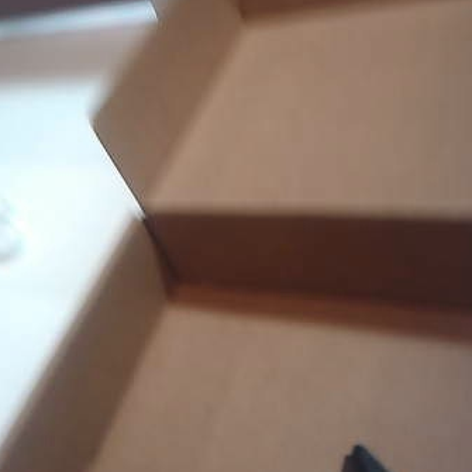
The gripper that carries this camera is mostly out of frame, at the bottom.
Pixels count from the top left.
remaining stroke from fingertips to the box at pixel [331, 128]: 256 mm
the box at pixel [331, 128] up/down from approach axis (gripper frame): 56 mm down
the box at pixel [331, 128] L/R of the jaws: right
